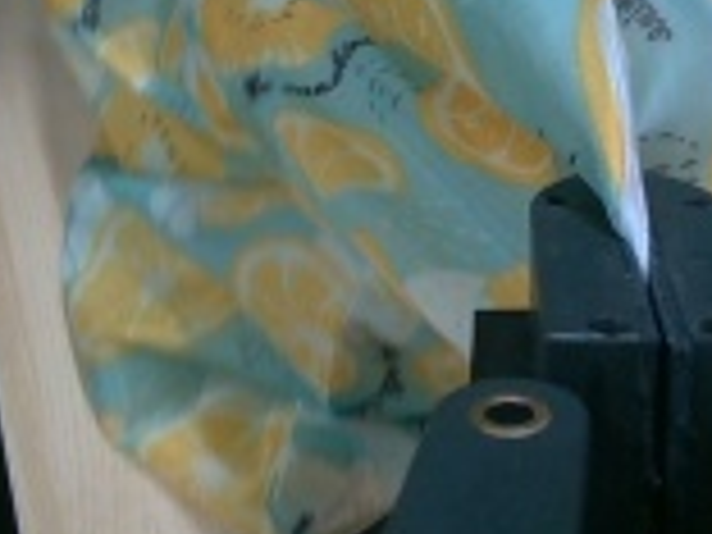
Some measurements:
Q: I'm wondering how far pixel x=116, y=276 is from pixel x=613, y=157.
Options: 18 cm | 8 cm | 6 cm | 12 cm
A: 18 cm
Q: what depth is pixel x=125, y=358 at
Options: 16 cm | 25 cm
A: 25 cm
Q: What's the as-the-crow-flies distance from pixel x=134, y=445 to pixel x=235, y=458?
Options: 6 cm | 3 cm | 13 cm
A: 3 cm
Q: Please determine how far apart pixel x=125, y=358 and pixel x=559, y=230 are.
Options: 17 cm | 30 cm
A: 17 cm
